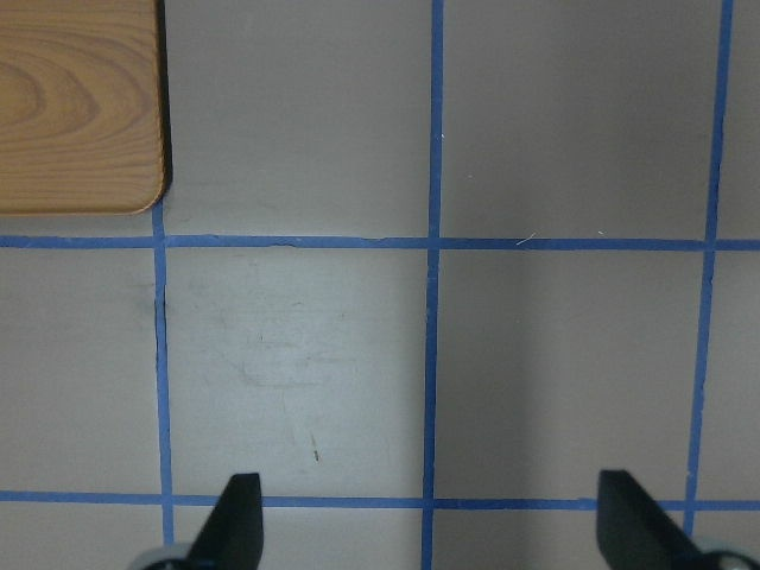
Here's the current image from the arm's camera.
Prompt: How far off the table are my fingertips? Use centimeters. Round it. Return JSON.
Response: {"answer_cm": 33}

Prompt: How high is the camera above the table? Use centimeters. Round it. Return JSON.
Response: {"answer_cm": 48}

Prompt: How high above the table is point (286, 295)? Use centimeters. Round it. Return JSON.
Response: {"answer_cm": 0}

